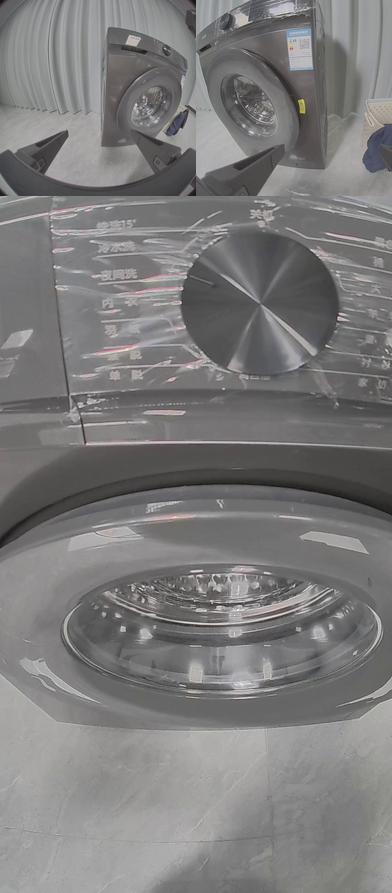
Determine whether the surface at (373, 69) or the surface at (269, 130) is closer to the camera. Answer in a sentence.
The closer one is the surface at (269, 130).
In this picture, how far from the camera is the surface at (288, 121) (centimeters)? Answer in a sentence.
I'd estimate 34.1 centimetres.
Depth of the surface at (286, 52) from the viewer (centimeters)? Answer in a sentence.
It's 27.7 centimetres away.
